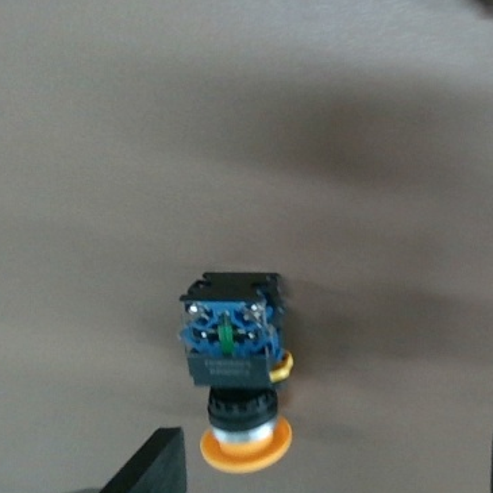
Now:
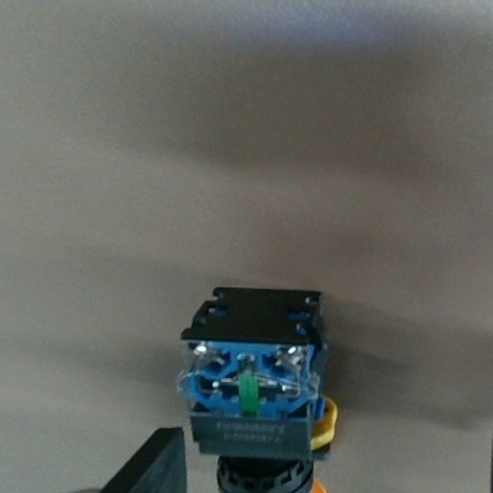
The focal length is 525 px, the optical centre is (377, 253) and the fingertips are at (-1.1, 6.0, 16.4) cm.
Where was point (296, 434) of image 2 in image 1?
[259, 368]
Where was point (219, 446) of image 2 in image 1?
[207, 379]
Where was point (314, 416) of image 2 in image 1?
[272, 356]
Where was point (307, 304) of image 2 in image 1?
[267, 280]
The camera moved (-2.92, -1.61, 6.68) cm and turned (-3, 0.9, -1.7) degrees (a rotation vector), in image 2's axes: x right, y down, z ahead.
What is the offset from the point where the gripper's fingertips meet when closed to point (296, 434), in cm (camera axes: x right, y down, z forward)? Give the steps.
In image 1: (259, 368)
Lens distortion: small
Corrected for the turn = (259, 368) rotated by (3, -0.9, 1.7) degrees = (249, 336)
Parallax in y = 336 - 434 = -98 px
Pixels from centre = 336 - 253 = 83 px
Depth = (focal length * move down - pixels from centre * move ahead) / parallax = (525 * (-1.61) - 83 * 6.68) / (-98) = (-845.25 - 554.44) / (-98) = -1399.69 / (-98) = 14.3 cm
Right of the camera = (x - centre x) * depth / focal length = (296 - 377) * 14.3 / 525 = -2.2 cm
Down from the camera = (y - centre y) * depth / focal length = (434 - 253) * 14.3 / 525 = 4.9 cm
From the fingertips = (right, down, depth) - fingertips = (-2.2, 4.9, 14.3) - (-1.1, 6.0, 16.4) = (-1.1, -1.1, -2.1) cm
Between the fingers? maybe
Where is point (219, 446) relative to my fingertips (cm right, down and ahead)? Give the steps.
In image 1: (207, 379)
Lens distortion: small
Corrected for the turn = (207, 379) rotated by (3, -0.9, 1.7) degrees = (196, 346)
Parallax in y = 346 - 446 = -100 px
Pixels from centre = 346 - 253 = 93 px
Depth = (focal length * move down - pixels from centre * move ahead) / parallax = (525 * (-1.61) - 93 * 6.68) / (-100) = (-845.25 - 621.24) / (-100) = -1466.49 / (-100) = 14.7 cm
Right of the camera = (x - centre x) * depth / focal length = (219 - 377) * 14.7 / 525 = -4.4 cm
Down from the camera = (y - centre y) * depth / focal length = (446 - 253) * 14.7 / 525 = 5.4 cm
From the fingertips = (right, down, depth) - fingertips = (-4.4, 5.4, 14.7) - (-1.1, 6.0, 16.4) = (-3.3, -0.6, -1.7) cm
Between the fingers? maybe
